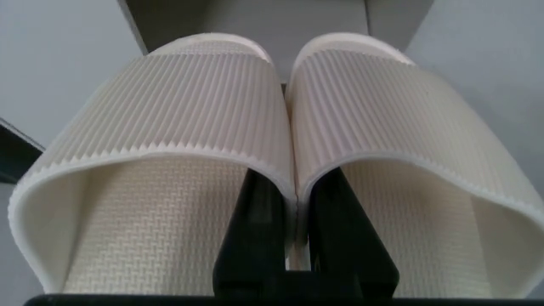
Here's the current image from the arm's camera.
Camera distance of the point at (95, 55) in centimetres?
Roughly 26.5 cm.
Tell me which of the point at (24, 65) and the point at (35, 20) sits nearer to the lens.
The point at (35, 20).
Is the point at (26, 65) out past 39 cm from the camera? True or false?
False.
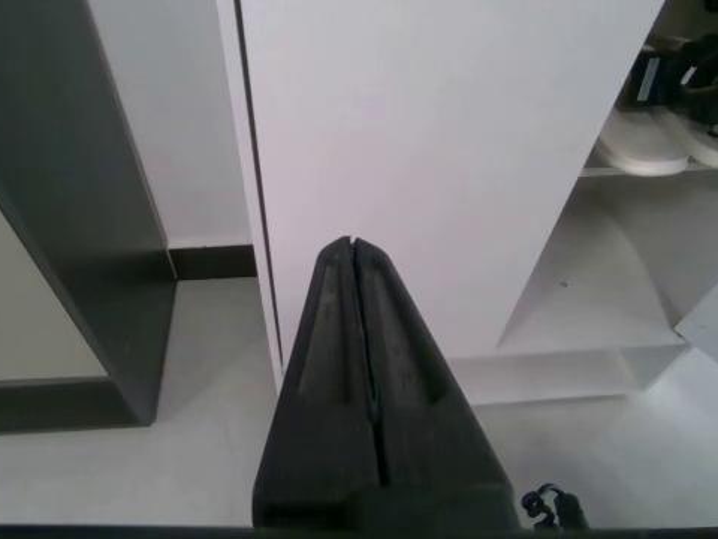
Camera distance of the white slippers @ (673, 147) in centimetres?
Roughly 50.0 cm.
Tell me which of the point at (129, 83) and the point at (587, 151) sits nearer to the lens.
The point at (587, 151).
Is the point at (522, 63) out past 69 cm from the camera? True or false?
False.
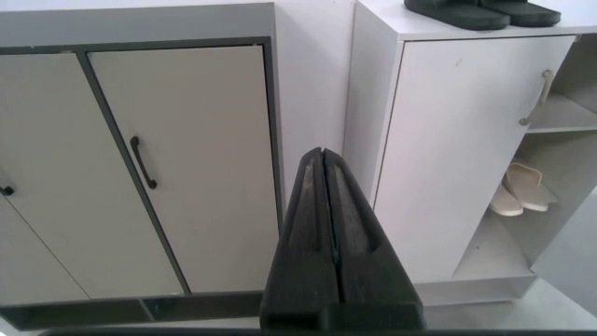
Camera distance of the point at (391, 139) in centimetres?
Roughly 54.2 cm.
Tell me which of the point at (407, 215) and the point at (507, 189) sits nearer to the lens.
The point at (407, 215).
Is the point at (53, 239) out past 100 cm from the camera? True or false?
False.
